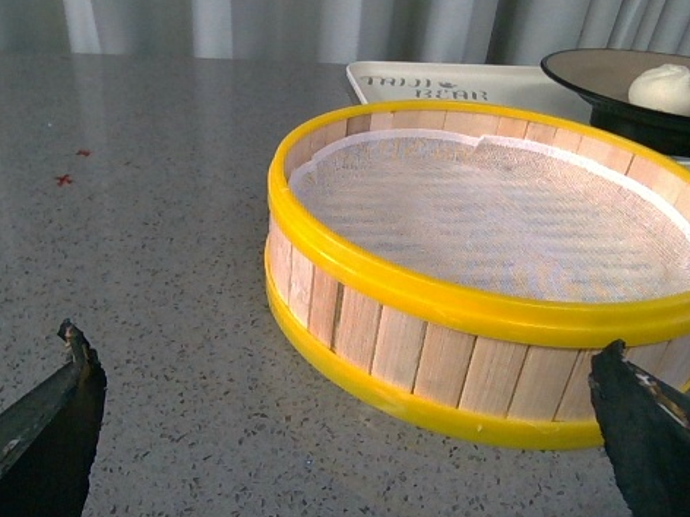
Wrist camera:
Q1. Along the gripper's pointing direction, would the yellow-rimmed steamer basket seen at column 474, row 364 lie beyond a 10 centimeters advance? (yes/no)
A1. No.

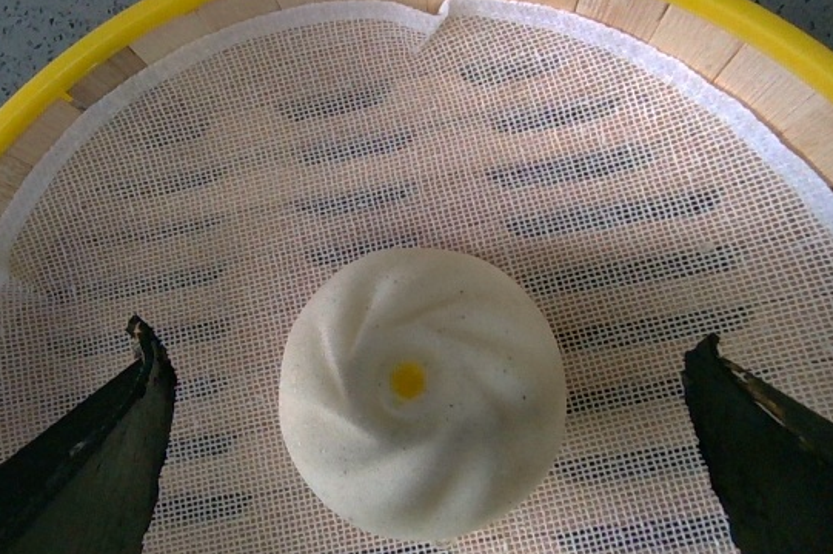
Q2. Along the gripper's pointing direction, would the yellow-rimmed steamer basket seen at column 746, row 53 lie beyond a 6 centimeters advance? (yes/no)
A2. No.

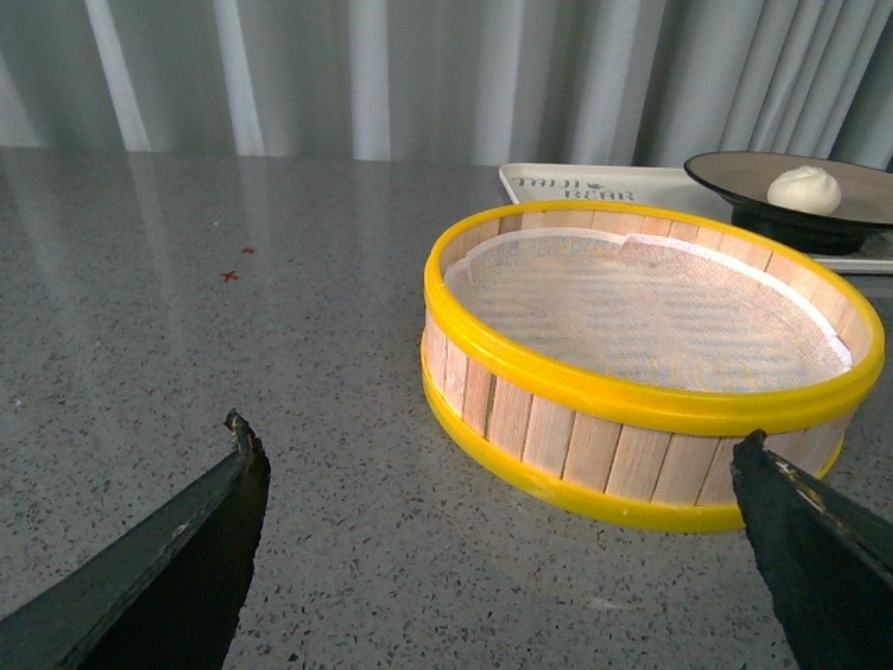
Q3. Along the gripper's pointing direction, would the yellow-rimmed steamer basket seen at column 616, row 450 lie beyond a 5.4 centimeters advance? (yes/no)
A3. Yes.

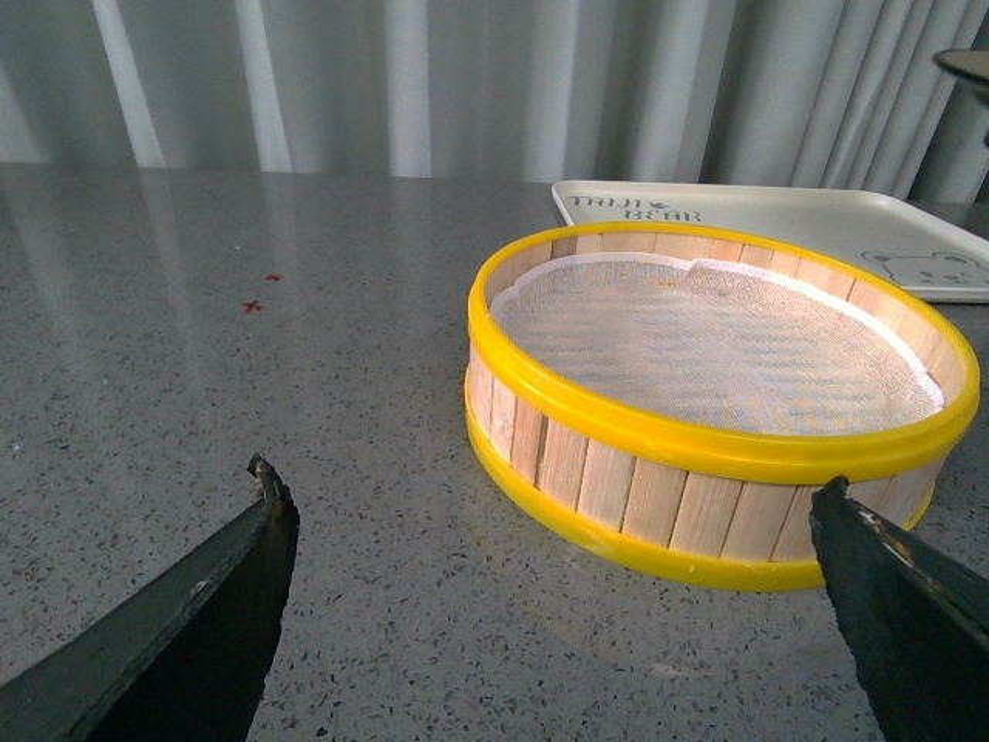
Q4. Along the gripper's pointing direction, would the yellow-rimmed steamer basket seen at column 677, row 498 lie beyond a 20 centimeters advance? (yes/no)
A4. No.

